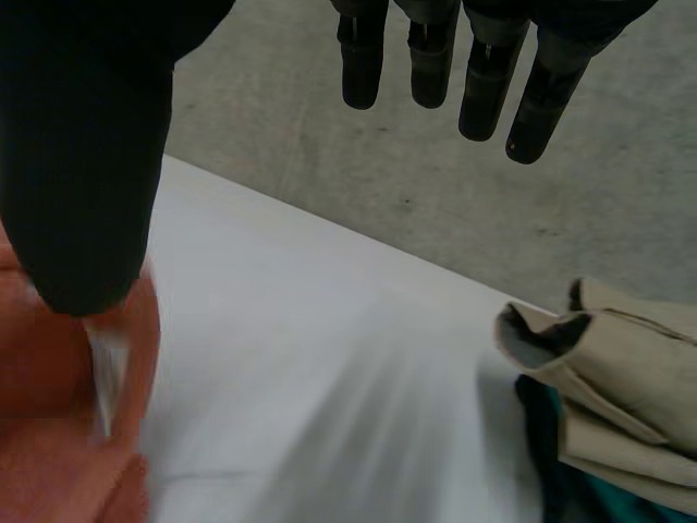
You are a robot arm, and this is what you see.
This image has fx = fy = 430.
> What depth would a depth sensor at the camera report for pixel (x=375, y=325) (cm)? No need to be exact. Tell me briefly.
In this image, the depth of pixel (x=375, y=325) is roughly 44 cm.
> What depth would a depth sensor at the camera report for pixel (x=653, y=43) (cm)? No need to be exact. Tell me briefly.
In this image, the depth of pixel (x=653, y=43) is roughly 52 cm.
> What depth would a depth sensor at the camera report for pixel (x=461, y=191) (cm)? No need to be exact. Tell me briefly.
In this image, the depth of pixel (x=461, y=191) is roughly 64 cm.
> What depth would a depth sensor at the camera report for pixel (x=420, y=475) (cm)? No need to be exact. Tell me briefly.
In this image, the depth of pixel (x=420, y=475) is roughly 28 cm.
> What depth would a depth sensor at the camera report for pixel (x=473, y=112) (cm)? No need to be exact. Tell me briefly.
In this image, the depth of pixel (x=473, y=112) is roughly 16 cm.
> What depth would a depth sensor at the camera report for pixel (x=190, y=475) (cm)? No need to be exact. Tell me briefly.
In this image, the depth of pixel (x=190, y=475) is roughly 24 cm.
> What's the depth to pixel (x=246, y=223) (cm)? No need to be exact. Tell me briefly.
Pixel (x=246, y=223) sits 59 cm from the camera.
